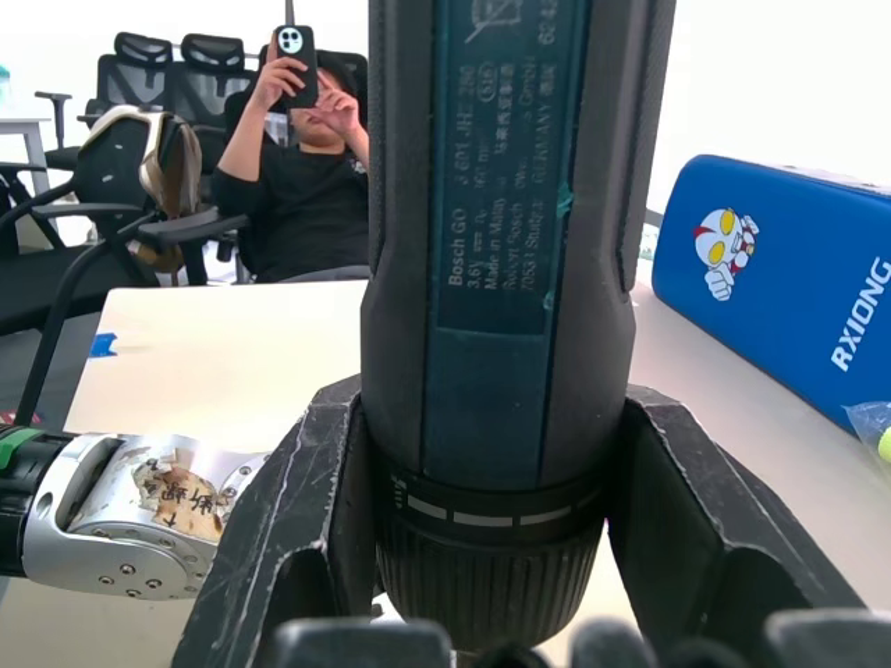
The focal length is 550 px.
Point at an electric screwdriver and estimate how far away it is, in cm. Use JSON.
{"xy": [515, 107], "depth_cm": 5.7}
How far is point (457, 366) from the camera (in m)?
0.06
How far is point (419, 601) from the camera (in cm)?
8.1
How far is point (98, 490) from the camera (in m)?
0.19
